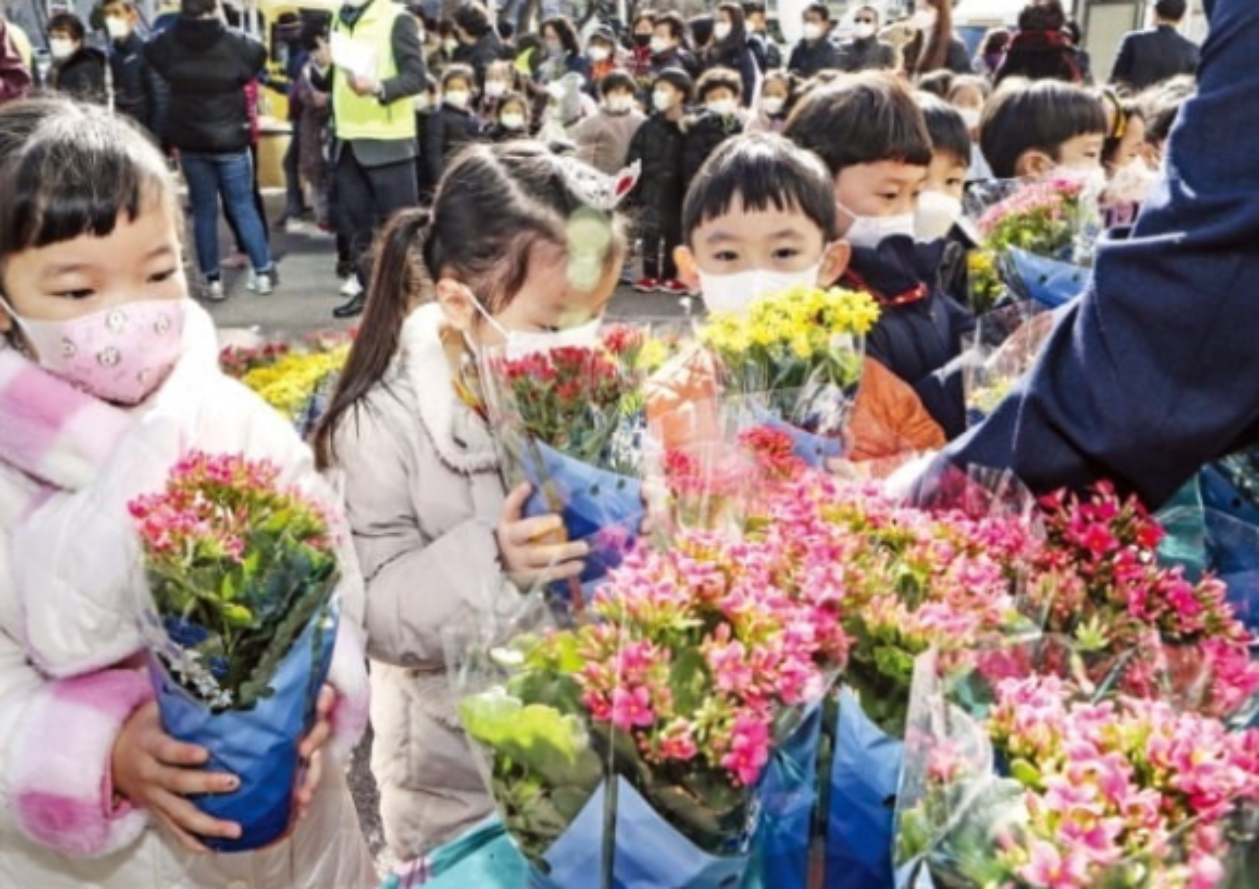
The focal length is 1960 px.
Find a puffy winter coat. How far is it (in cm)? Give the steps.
Location: (422, 579)
Opposite edges: (418, 309), (422, 853)
Apparent size = √((422 - 418)² + (853 - 309)²) = 544 px
Physical size ≈ 54.8 cm
Depth = focal length × physical size / apparent size = 1960 × 54.8 / 544 = 197.4 cm
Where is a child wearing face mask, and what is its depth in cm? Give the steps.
Location: (453, 448)
Opposite edges: (394, 853), (499, 148)
Apparent size = √((499 - 394)² + (853 - 148)²) = 713 px
Physical size ≈ 72.5 cm
Depth = focal length × physical size / apparent size = 1960 × 72.5 / 713 = 199.3 cm
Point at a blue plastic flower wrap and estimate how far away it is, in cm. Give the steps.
Location: (255, 737)
Opposite edges: (209, 846), (329, 605)
Apparent size = √((329 - 209)² + (846 - 605)²) = 269 px
Physical size ≈ 21.0 cm
Depth = focal length × physical size / apparent size = 1960 × 21.0 / 269 = 153.0 cm
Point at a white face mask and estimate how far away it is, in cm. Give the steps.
Location: (540, 337)
Opposite edges: (485, 322), (596, 340)
Apparent size = √((596 - 485)² + (340 - 322)²) = 112 px
Physical size ≈ 10.9 cm
Depth = focal length × physical size / apparent size = 1960 × 10.9 / 112 = 190.8 cm
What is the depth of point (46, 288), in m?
1.75
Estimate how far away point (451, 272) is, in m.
2.04
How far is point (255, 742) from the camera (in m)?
1.52
